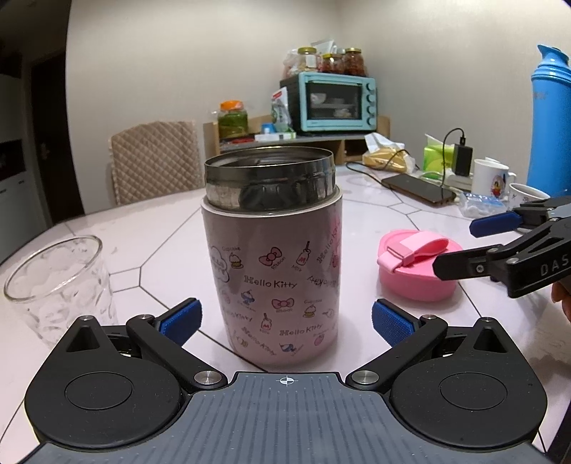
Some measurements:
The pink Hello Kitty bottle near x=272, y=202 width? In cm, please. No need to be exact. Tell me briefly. roughly 7 cm
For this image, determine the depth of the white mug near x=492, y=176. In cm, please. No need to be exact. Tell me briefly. About 38 cm from the camera.
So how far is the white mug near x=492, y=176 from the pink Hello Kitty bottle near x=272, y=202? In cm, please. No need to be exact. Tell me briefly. 48 cm
